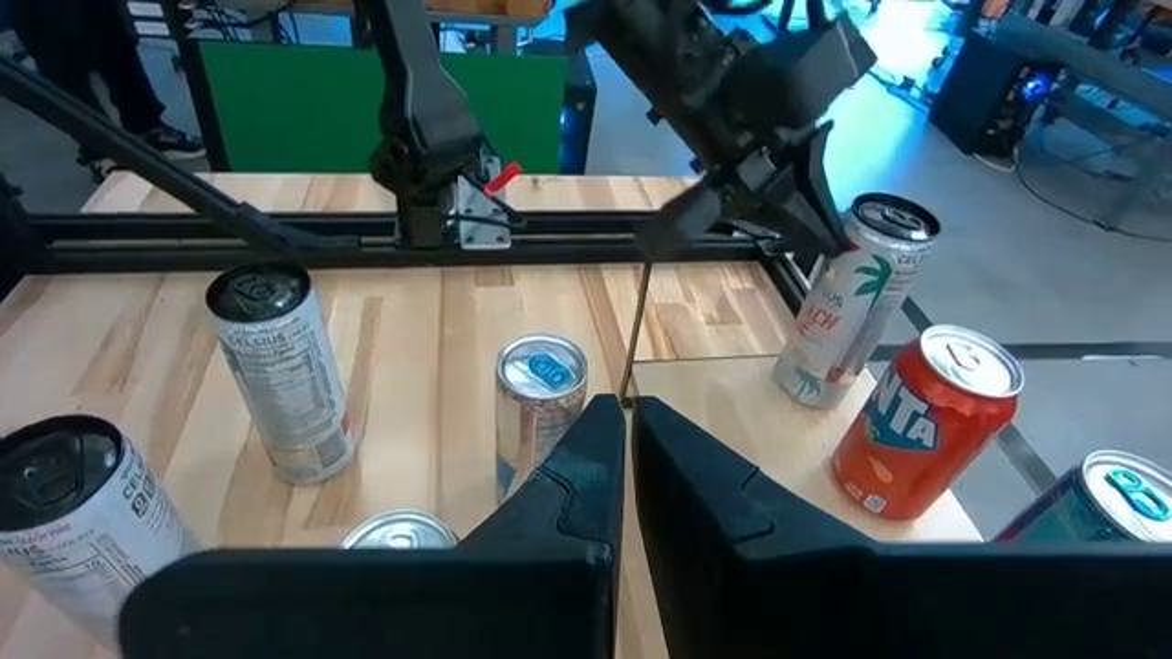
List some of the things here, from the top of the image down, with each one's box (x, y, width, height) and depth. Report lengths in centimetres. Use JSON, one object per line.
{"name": "black computer tower", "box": [930, 33, 132, 126], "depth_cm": 291.2}
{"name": "black computer tower", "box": [522, 38, 75, 136], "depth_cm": 195.2}
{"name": "green panel", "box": [200, 40, 366, 134], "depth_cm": 143.4}
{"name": "silver can", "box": [773, 194, 166, 214], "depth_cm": 39.4}
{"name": "silver can", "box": [207, 264, 148, 221], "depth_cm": 32.7}
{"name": "red soda can", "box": [831, 326, 193, 194], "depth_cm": 31.2}
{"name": "silver can", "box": [496, 335, 92, 168], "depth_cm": 33.1}
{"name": "silver can", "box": [0, 416, 198, 232], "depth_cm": 23.4}
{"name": "teal can", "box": [994, 450, 178, 94], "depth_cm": 25.1}
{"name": "silver can", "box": [342, 509, 116, 40], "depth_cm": 27.0}

